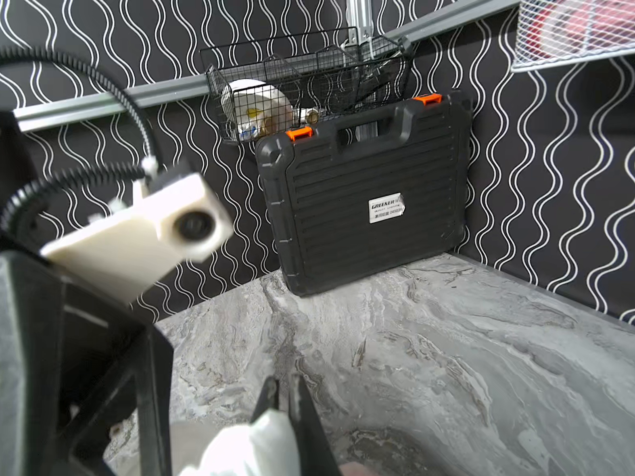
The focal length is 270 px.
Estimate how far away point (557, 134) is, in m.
0.38
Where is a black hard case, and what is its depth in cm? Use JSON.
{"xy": [324, 177], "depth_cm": 43.6}
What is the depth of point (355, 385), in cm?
35.3
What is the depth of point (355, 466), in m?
0.28
